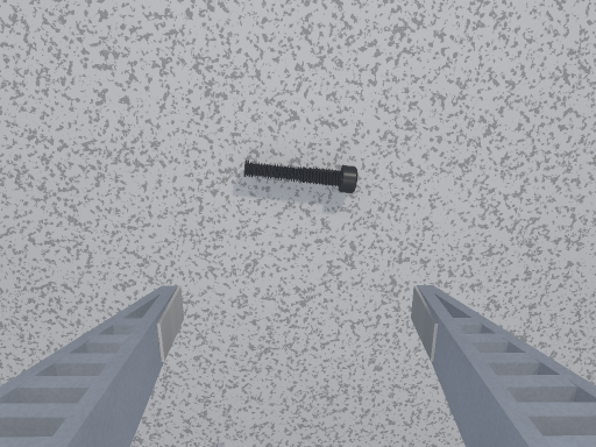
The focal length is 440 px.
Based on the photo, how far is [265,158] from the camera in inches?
9.97

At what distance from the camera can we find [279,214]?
0.866 feet

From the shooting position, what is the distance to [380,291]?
0.28m

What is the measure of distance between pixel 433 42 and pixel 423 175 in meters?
0.07

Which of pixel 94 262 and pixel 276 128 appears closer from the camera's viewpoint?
pixel 276 128

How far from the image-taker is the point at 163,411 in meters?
0.30

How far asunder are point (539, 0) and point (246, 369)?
0.913 feet

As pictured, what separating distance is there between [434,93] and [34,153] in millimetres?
227

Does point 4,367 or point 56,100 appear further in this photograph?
point 4,367

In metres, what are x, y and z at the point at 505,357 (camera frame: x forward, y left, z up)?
(0.095, -0.045, -0.029)

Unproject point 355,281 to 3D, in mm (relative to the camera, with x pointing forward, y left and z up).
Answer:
(280, -37, -37)

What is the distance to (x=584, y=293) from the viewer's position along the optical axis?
0.949ft

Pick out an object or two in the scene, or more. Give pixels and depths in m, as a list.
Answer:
- bolt (307, 174): 0.246 m

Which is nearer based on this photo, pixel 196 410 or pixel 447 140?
pixel 447 140

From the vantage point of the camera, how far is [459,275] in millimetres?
281

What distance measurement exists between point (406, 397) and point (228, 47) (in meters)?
0.26

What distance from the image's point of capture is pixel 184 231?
0.869 feet

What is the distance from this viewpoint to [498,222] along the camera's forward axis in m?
0.27
